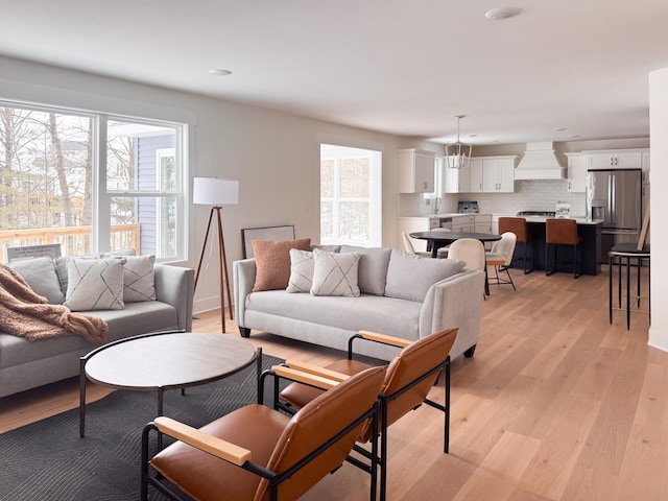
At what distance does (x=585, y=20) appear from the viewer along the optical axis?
10.5ft

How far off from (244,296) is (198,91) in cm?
225

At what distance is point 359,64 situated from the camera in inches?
167

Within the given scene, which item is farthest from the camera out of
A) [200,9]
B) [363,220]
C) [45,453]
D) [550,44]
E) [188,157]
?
[363,220]

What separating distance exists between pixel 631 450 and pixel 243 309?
312 cm

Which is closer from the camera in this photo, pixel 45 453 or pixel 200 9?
pixel 45 453

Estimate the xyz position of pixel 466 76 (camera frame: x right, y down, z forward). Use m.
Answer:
(1.20, -1.58, 4.69)

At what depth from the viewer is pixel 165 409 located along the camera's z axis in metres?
3.11

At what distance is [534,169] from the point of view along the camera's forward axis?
10.3 metres

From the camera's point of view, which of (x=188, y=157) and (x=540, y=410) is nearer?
(x=540, y=410)

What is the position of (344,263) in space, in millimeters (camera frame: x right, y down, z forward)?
(93, 111, 4379)

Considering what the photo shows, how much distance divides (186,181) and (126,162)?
0.64 meters

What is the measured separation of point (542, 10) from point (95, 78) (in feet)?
12.2

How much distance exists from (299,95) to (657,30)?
3.29m

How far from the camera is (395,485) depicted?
2.31 m

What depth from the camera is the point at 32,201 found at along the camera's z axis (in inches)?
174

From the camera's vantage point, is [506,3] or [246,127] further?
[246,127]

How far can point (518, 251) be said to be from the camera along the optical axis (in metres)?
8.81

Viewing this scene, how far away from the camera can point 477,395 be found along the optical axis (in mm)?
3375

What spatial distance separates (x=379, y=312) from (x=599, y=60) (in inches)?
106

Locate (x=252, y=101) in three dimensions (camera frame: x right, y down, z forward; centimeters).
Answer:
(-93, -169, 587)

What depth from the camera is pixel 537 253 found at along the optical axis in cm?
870

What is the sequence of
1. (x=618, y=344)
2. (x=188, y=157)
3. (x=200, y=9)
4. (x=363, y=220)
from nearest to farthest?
(x=200, y=9)
(x=618, y=344)
(x=188, y=157)
(x=363, y=220)
